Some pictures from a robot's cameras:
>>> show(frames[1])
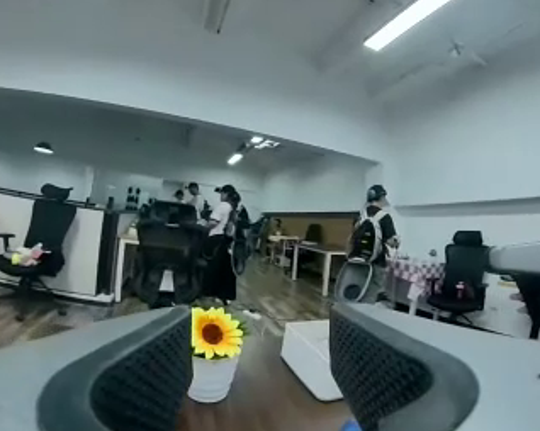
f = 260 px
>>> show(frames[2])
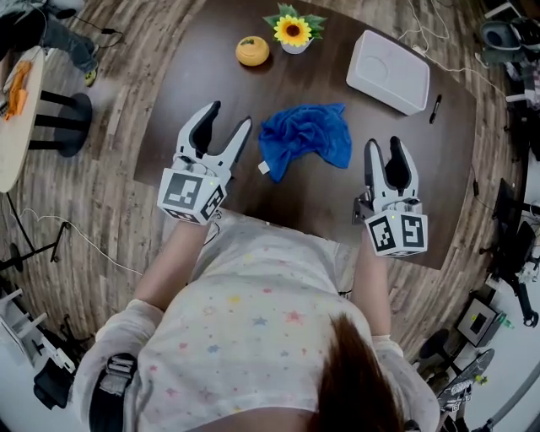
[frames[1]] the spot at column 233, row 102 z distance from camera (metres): 2.8
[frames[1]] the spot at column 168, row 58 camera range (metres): 2.4
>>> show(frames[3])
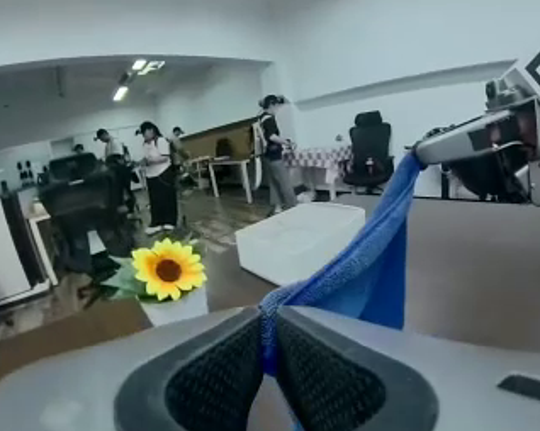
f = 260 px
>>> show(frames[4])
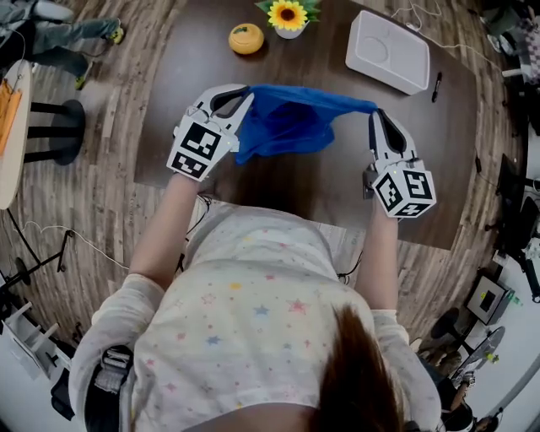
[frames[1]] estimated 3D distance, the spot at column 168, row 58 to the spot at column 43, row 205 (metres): 2.1
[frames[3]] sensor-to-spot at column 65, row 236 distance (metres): 1.4
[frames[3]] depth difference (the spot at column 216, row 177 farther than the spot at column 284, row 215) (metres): 4.3
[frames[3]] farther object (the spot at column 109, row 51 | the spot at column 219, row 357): spot at column 109, row 51
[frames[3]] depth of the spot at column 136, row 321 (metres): 0.4
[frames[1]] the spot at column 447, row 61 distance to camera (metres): 2.2
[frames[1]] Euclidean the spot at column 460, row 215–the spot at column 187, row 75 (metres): 3.5
